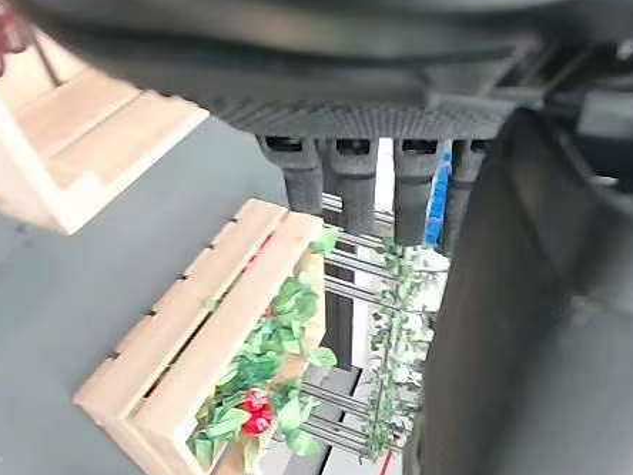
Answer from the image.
Q1. What distance is the surface at <52, 101> from the camera at?
A1. Estimated at 39 cm.

Q2. Depth to the surface at <74, 183>, please.
A2. 31 cm or so.

Q3. How far is it from the surface at <271, 234> over to the surface at <217, 193>?
A3. Close to 10 cm.

